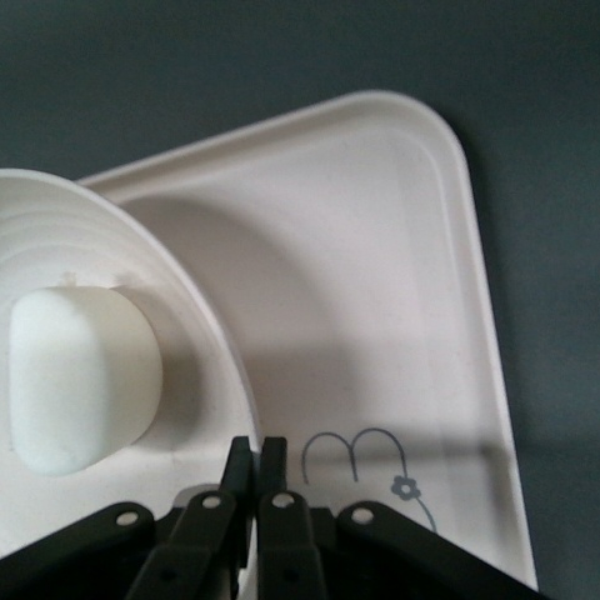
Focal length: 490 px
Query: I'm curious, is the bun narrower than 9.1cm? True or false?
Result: True
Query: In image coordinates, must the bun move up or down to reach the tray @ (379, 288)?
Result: up
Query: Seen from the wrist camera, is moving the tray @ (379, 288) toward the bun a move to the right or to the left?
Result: left
